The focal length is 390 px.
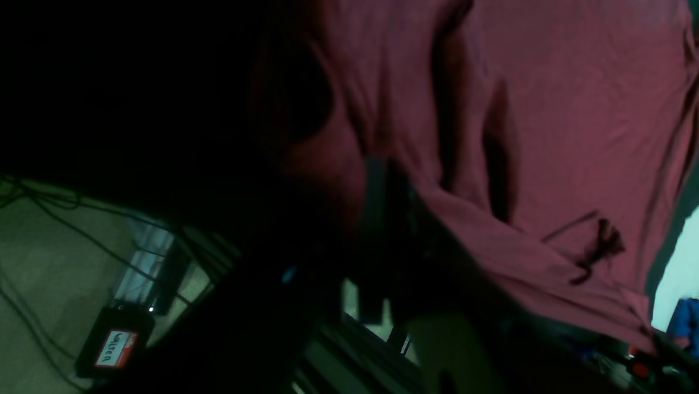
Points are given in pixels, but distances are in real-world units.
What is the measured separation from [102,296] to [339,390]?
2.422ft

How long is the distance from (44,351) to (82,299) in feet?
0.408

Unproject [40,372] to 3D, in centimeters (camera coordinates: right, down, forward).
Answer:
(-63.2, 35.9, 80.5)

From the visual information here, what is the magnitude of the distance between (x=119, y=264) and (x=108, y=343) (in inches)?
6.24

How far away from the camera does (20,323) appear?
76.8 cm

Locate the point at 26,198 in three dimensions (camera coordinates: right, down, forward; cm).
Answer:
(-59.4, 0.4, 73.2)

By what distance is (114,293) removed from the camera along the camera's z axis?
852 millimetres

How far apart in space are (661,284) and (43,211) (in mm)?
1206

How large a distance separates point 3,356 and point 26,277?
0.166 metres

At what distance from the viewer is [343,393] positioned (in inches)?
12.29

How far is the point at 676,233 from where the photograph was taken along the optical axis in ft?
2.232

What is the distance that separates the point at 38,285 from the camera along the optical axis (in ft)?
2.531

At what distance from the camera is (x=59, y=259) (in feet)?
2.564

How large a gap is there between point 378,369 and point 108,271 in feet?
2.462

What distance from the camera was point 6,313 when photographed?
0.752 m

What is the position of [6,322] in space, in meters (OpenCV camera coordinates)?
(-0.655, 0.240, 0.753)

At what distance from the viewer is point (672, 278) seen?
2.605 ft

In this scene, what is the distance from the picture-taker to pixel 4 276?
738 millimetres
